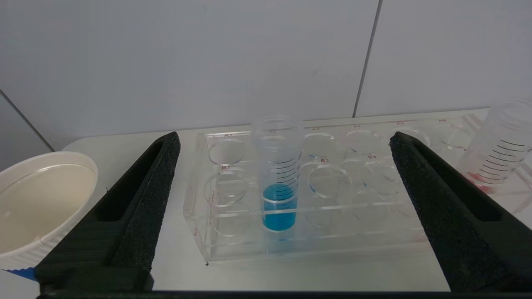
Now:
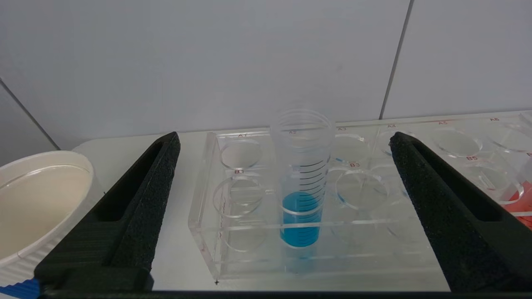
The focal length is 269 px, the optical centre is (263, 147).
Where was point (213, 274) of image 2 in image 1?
[204, 256]
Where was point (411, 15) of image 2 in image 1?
[375, 28]
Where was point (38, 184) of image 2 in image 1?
[45, 181]
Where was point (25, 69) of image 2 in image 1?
[20, 73]
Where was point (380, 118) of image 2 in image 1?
[353, 116]
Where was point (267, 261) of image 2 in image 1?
[251, 243]
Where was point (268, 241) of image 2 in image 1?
[252, 227]
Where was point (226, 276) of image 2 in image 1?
[216, 258]
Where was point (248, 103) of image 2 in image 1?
[232, 104]
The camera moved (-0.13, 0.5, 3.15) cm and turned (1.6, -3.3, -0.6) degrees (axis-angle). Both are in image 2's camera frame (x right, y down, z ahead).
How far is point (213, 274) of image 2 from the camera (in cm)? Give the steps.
Same point in image 1: (204, 256)
Lens distortion: small
With the camera's turn undone = (204, 256) rotated by (-1.6, 3.3, 0.6) degrees = (218, 263)
Shift in y = 263 - 274 = -11 px
Pixels from centre = 263 - 147 = 116 px
Depth = (focal length × move down - pixels from centre × move ahead) / shift = (269 × 0.5 - 116 × 3.15) / (-11) = (134.5 - 365.4) / (-11) = -230.9 / (-11) = 21.0 cm
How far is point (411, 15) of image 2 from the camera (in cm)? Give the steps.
Same point in image 1: (375, 28)
Lens distortion: small
With the camera's turn undone = (375, 28) rotated by (-1.6, 3.3, 0.6) degrees = (393, 35)
Shift in y = 35 - 15 = 20 px
Pixels from centre = 35 - 147 = -112 px
Depth = (focal length × move down - pixels from centre × move ahead) / shift = (269 × 0.5 - (-112) × 3.15) / 20 = (134.5 - (-352.8)) / 20 = 487.3 / 20 = 24.4 cm
